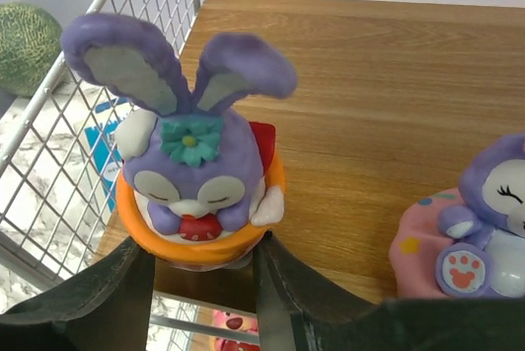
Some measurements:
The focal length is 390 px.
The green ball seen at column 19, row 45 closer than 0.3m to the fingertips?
No.
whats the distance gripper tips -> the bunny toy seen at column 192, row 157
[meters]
0.067m.
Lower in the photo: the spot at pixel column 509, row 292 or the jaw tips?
The spot at pixel column 509, row 292.
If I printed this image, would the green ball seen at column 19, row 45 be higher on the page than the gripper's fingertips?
Yes.
